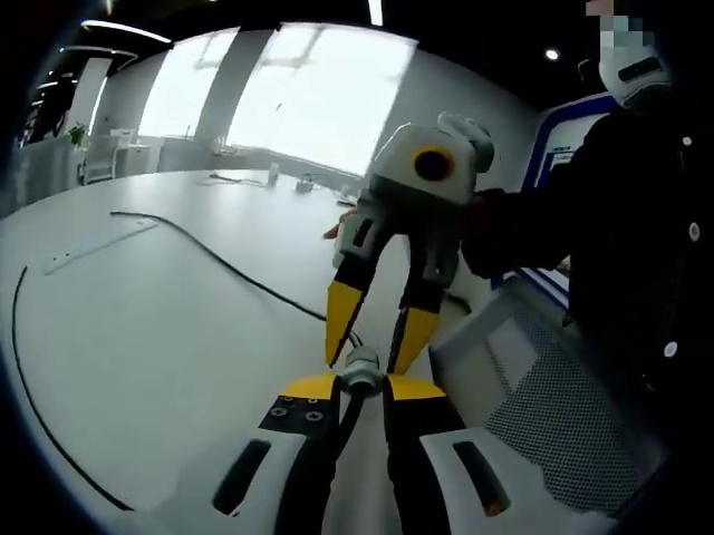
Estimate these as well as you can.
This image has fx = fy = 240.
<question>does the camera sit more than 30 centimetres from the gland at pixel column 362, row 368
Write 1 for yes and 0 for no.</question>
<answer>0</answer>
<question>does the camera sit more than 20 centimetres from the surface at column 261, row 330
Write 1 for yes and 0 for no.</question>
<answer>1</answer>
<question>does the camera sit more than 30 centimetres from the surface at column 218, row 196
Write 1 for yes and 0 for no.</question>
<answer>1</answer>
